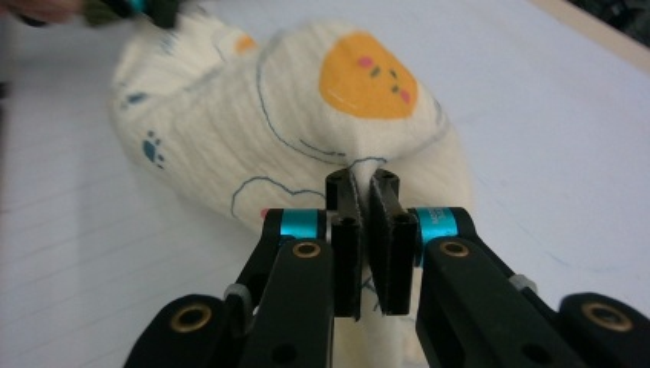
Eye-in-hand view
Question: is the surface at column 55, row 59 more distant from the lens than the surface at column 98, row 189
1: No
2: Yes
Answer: 2

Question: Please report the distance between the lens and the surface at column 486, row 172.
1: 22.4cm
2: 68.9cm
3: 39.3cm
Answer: 1

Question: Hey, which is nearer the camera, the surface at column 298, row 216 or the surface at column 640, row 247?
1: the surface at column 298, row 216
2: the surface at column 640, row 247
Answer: 1

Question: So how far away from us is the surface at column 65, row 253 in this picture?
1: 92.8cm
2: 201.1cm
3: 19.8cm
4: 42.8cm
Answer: 3

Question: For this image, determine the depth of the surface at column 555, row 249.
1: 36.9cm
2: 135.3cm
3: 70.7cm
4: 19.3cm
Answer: 4

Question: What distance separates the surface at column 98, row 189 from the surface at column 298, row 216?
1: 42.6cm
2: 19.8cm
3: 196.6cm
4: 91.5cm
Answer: 2

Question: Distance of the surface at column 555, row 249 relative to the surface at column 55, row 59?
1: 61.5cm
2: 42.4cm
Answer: 2

